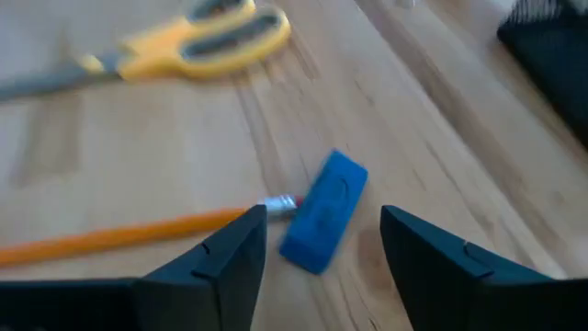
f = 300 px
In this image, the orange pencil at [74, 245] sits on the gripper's left.
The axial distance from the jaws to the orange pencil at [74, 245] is 0.7 centimetres.
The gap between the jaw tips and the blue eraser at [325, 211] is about 1.3 centimetres.
